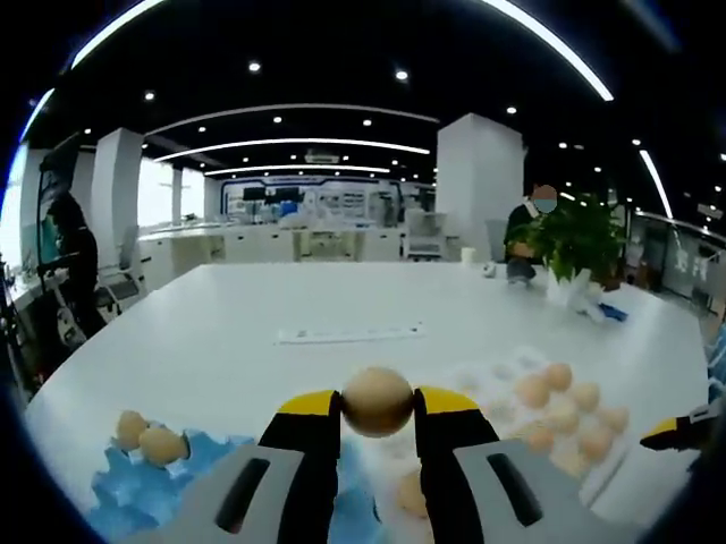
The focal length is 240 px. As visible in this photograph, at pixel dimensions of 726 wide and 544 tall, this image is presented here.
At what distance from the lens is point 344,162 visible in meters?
5.407

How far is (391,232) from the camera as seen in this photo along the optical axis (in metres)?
2.749

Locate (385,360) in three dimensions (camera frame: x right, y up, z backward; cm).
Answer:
(2.0, -12.4, -34.4)

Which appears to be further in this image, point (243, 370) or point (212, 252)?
point (212, 252)

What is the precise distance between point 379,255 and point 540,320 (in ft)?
7.732

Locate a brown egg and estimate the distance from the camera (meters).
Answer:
(378, 400), 0.098 meters

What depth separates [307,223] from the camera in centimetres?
276.5

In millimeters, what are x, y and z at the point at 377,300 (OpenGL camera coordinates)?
(13, -58, -591)

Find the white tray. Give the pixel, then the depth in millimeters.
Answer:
(499,380), 242 millimeters

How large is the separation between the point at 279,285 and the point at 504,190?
354.3 cm

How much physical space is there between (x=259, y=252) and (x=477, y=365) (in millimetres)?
2591

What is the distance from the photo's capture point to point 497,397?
0.704 feet

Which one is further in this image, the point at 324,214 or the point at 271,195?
the point at 271,195

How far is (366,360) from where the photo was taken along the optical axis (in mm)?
342

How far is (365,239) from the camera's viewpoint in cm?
274.2

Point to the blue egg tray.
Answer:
(148,490)

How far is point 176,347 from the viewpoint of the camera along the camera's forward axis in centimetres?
29.6

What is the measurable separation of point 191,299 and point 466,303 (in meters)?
0.724

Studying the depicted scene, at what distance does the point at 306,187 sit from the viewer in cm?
546.4
